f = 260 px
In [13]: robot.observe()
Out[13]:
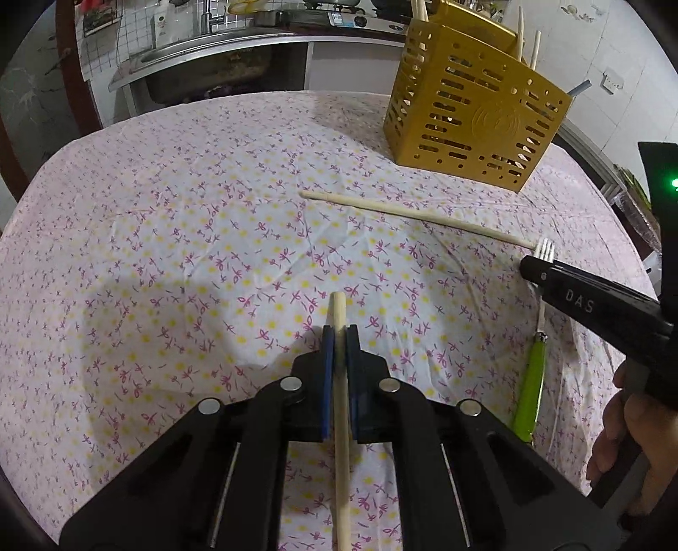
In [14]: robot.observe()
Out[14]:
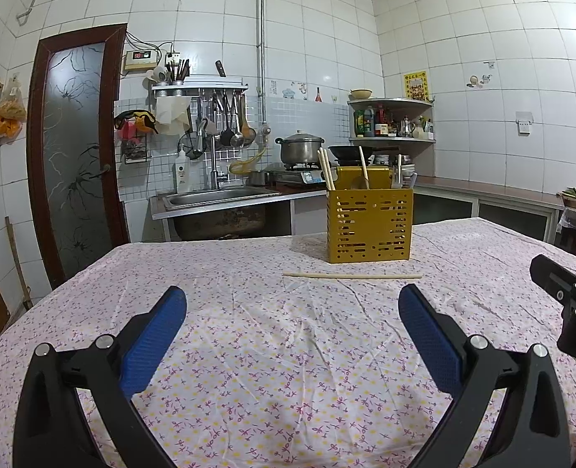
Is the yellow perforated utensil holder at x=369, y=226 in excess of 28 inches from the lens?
no
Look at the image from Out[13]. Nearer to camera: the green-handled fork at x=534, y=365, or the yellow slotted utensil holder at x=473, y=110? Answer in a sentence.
Pretty sure it's the green-handled fork.
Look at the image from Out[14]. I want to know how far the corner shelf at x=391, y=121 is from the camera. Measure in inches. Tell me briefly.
Roughly 75.3 inches from the viewpoint.
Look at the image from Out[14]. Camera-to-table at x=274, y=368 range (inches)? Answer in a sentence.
I'd say 8.7 inches.
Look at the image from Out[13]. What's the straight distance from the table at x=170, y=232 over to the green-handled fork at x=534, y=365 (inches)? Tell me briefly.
Looks like 9.5 inches.
